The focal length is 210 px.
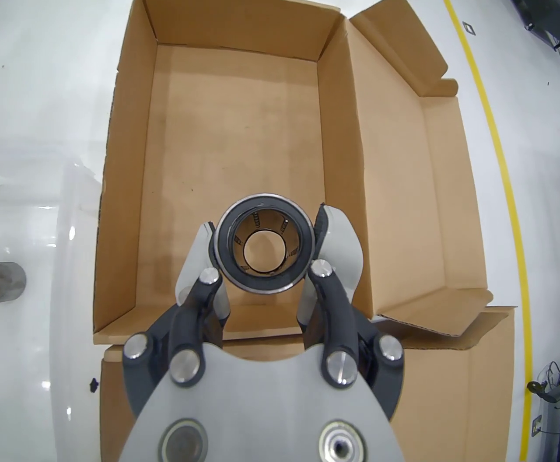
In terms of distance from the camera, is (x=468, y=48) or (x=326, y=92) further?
(x=468, y=48)

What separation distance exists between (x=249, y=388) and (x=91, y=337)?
0.23 m

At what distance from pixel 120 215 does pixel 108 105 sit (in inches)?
5.75

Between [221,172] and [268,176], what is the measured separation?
0.05 meters

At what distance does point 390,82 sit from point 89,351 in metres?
0.45

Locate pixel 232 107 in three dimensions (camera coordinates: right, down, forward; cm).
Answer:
(-4.8, -13.9, 24.3)

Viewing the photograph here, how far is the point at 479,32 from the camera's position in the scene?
1448 mm

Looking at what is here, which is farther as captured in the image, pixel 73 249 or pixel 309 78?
pixel 309 78

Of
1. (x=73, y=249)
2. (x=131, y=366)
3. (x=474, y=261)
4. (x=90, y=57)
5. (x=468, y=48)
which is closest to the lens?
(x=131, y=366)

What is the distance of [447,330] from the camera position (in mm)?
153

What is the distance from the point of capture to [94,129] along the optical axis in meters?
0.22

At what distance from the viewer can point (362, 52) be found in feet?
0.72

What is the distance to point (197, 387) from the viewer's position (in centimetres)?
5.3

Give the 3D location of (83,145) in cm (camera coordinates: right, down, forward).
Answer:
(-20.4, -8.6, 21.4)

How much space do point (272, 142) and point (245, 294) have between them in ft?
0.57

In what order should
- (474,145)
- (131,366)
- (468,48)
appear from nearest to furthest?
(131,366)
(474,145)
(468,48)

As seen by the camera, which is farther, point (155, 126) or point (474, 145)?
point (474, 145)

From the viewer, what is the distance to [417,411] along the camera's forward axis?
0.18m

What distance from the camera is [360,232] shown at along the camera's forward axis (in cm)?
18.9

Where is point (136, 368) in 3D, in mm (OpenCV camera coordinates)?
(-43, 45, 63)

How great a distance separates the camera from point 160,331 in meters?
0.08

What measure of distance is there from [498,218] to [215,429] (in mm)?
1767

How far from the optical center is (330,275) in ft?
0.28
